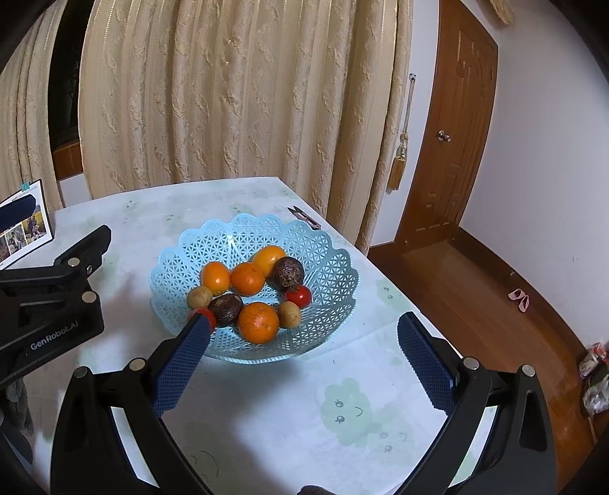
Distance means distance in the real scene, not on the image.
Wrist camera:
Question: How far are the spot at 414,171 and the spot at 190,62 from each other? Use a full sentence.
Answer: The Euclidean distance from the spot at 414,171 to the spot at 190,62 measures 51.4 in.

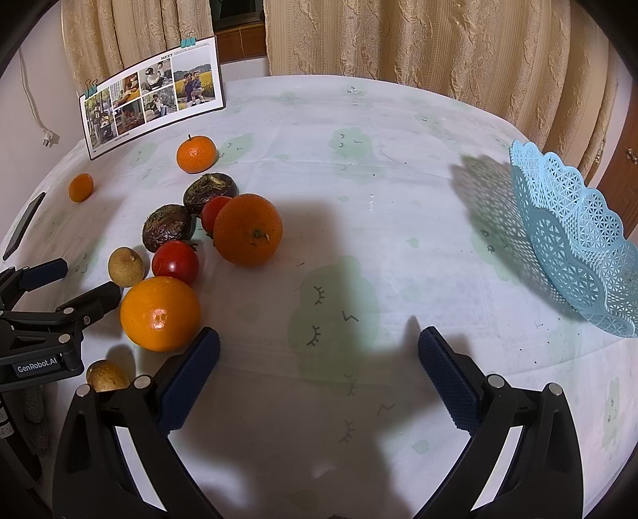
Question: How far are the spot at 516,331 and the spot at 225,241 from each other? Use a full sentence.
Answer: The Euclidean distance from the spot at 516,331 to the spot at 225,241 measures 6.9 in.

